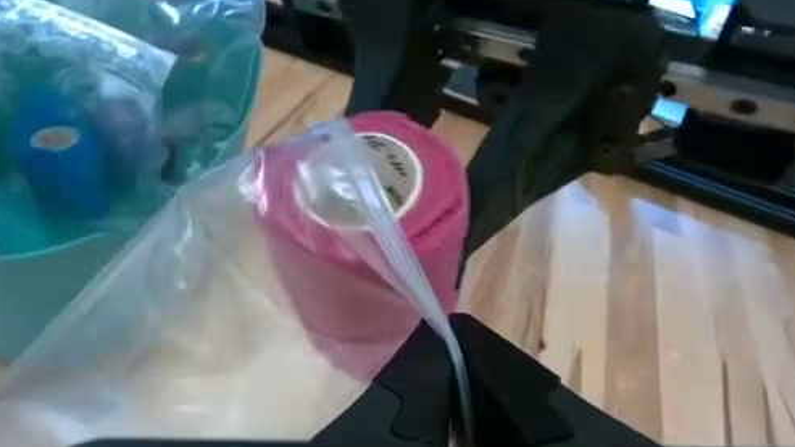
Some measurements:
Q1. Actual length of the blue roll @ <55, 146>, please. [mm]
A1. 95

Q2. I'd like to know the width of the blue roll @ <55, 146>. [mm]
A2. 57

